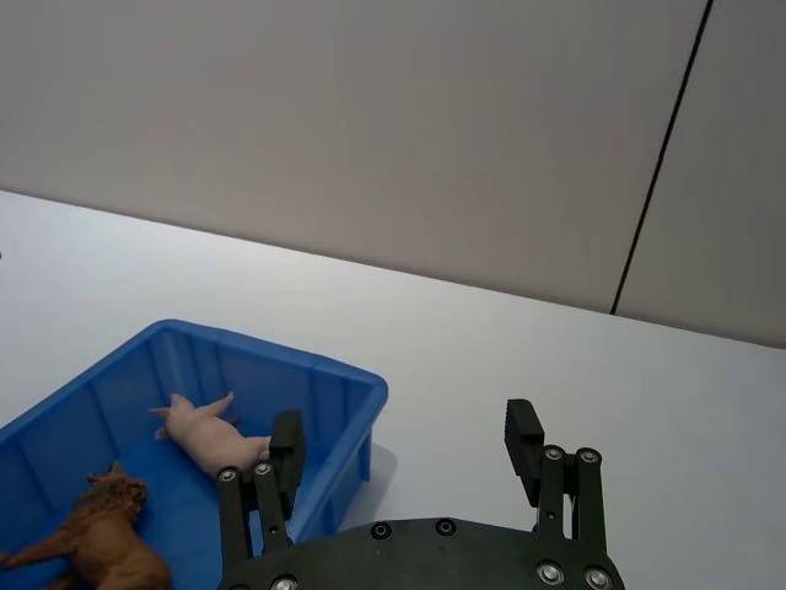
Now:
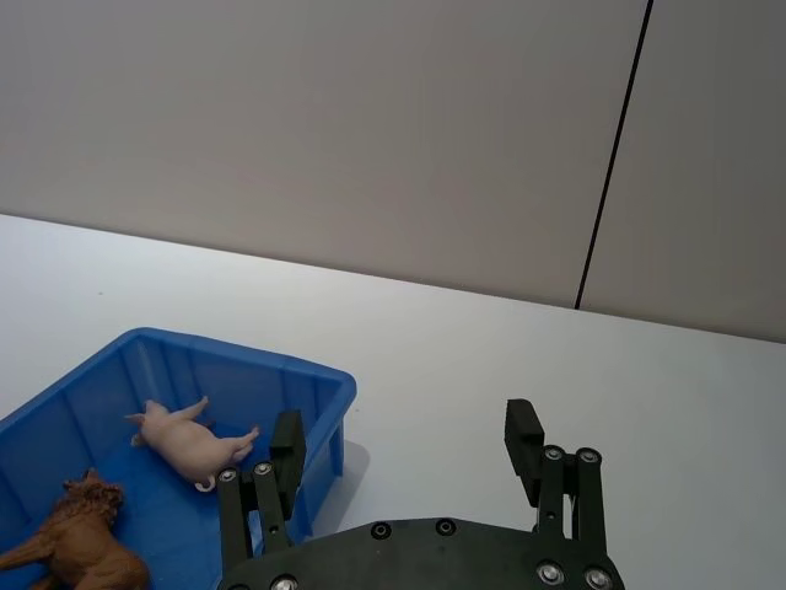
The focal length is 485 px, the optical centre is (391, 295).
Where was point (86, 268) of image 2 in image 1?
[114, 256]
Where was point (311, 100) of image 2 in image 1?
[345, 91]
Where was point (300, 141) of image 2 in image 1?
[332, 134]
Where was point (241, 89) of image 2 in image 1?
[274, 78]
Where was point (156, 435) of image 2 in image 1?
[181, 430]
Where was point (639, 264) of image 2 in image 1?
[682, 271]
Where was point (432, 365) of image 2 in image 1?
[463, 368]
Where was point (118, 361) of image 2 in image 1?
[145, 352]
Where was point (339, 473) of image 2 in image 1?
[366, 478]
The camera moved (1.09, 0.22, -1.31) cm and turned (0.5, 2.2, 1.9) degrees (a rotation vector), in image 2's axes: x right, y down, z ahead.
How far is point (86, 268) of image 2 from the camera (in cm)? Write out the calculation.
In image 1: (114, 256)
Lens distortion: small
With the camera's turn undone = (114, 256) rotated by (-0.5, -2.2, -1.9) degrees = (88, 269)
Parallax in x = 88 - 86 = 2 px, too small to triangulate
Depth by eye ≈ 57.2 cm
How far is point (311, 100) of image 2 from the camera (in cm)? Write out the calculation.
In image 1: (345, 91)
Lens distortion: small
With the camera's turn undone = (345, 91) rotated by (-0.5, -2.2, -1.9) degrees = (320, 97)
Parallax in x = 320 - 311 = 9 px, too small to triangulate
Depth by eye ≈ 50.0 cm
